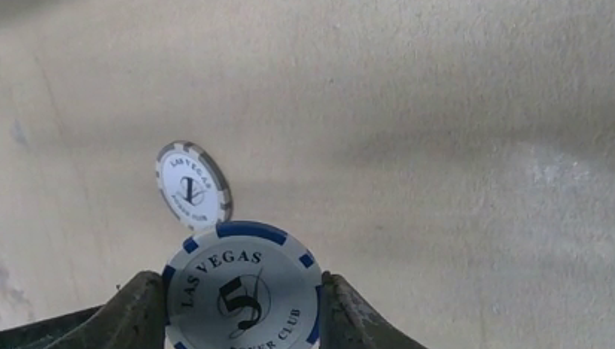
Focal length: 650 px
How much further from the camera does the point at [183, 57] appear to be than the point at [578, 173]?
7.1 cm

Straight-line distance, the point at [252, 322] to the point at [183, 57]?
11.9 cm

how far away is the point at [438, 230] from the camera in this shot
19.5 cm

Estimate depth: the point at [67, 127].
30.5 cm

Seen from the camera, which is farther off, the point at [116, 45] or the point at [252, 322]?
the point at [116, 45]

